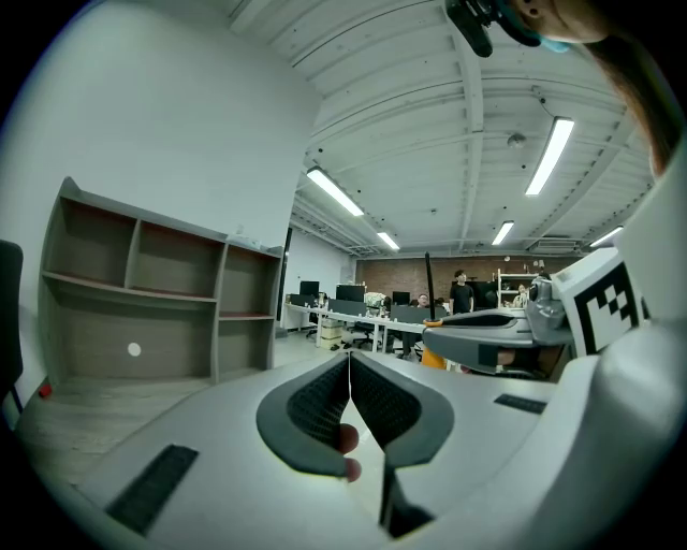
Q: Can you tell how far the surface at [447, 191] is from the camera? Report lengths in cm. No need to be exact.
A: 227 centimeters
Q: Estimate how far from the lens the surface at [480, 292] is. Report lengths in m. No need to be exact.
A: 3.60 meters
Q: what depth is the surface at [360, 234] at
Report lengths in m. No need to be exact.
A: 4.51 meters
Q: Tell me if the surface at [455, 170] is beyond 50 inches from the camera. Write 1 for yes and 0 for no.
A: 1
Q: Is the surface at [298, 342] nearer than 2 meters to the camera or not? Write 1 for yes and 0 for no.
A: 0
